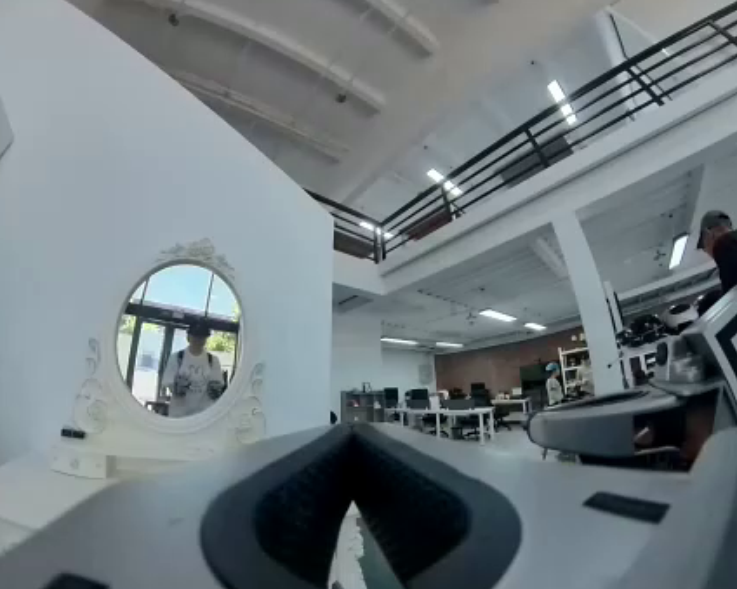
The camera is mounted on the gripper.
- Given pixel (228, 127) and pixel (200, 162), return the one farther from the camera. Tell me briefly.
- From the camera's viewpoint, the farther of pixel (228, 127) and pixel (200, 162) is pixel (228, 127).
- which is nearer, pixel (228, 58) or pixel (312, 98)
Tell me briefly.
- Measured from the camera, the closer of pixel (228, 58) and pixel (312, 98) is pixel (228, 58).
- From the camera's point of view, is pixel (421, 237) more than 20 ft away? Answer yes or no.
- no
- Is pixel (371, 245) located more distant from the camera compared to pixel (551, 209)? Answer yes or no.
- yes
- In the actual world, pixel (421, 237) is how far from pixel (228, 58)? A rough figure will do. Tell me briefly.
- The distance from pixel (421, 237) to pixel (228, 58) is 15 ft.
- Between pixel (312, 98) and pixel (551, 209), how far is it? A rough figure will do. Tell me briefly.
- From pixel (551, 209) to pixel (312, 98) it is 15 ft.
